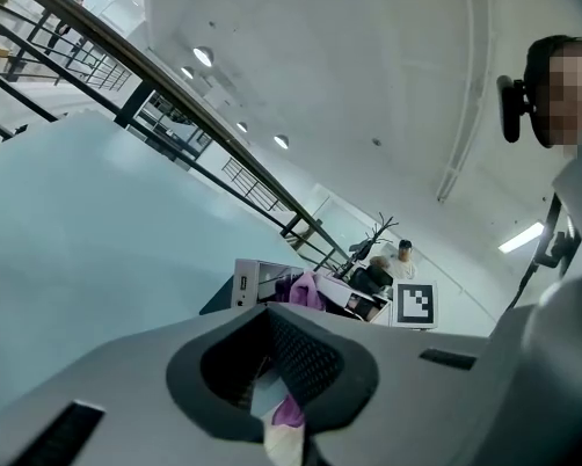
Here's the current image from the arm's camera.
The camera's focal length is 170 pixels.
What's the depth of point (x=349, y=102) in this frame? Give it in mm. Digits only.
2797
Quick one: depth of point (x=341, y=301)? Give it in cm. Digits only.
26.2
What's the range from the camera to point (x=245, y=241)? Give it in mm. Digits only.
568
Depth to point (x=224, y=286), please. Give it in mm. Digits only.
175
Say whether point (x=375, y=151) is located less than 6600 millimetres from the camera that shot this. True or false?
True
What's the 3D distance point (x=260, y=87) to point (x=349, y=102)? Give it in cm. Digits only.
257.5
